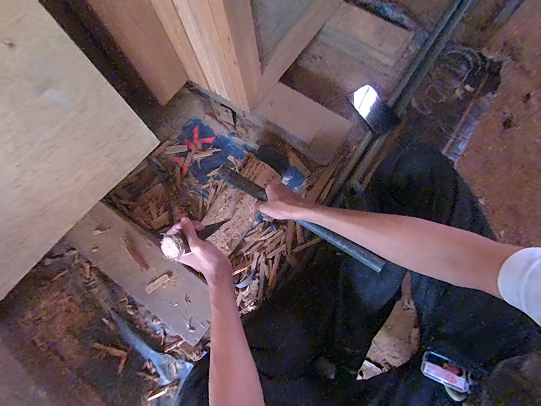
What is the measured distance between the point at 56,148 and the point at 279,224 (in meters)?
0.49

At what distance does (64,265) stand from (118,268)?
178mm

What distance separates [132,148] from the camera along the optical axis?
62.7 cm

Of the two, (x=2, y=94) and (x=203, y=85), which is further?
(x=203, y=85)

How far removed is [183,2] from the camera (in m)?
0.48

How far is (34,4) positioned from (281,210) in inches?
18.83

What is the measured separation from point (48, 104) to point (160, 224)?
340mm

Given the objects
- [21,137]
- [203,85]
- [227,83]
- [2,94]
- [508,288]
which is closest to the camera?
[508,288]

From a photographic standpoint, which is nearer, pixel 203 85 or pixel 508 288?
pixel 508 288

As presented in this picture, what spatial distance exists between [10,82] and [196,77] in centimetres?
39.1

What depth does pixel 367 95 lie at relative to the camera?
0.75 metres

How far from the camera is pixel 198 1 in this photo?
447 mm

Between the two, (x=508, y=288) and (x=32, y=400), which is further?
(x=32, y=400)

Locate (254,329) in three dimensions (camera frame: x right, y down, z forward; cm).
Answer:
(-3.3, 26.3, 53.2)

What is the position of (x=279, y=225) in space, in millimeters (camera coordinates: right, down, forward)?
(24, 58, 654)

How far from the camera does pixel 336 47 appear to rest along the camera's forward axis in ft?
2.59

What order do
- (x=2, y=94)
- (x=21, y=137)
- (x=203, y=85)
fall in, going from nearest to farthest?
1. (x=2, y=94)
2. (x=21, y=137)
3. (x=203, y=85)

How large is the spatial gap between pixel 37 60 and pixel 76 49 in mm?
60

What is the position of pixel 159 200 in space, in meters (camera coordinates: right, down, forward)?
(-0.303, -0.006, 0.703)

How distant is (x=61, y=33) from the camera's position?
1.309 ft

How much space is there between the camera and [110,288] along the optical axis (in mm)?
644

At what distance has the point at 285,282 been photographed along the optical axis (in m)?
0.60

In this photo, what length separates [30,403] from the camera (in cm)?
52.6
